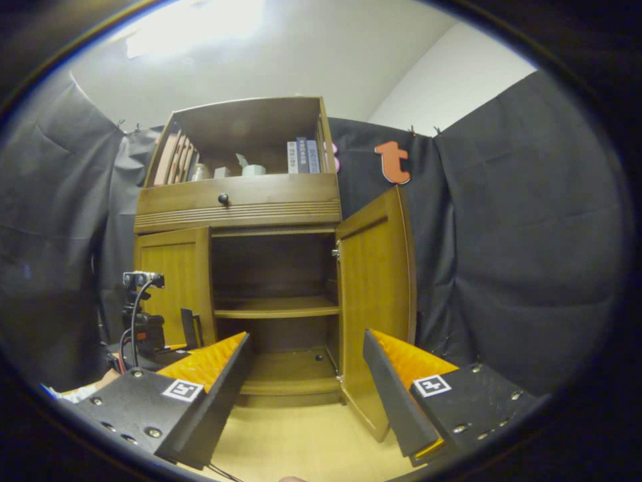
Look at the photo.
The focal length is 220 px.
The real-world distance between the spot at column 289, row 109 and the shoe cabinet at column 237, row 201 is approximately five hundred forty-six millimetres.
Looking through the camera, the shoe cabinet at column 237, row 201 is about five hundred five millimetres away.
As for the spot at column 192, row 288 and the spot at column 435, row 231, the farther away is the spot at column 435, row 231.
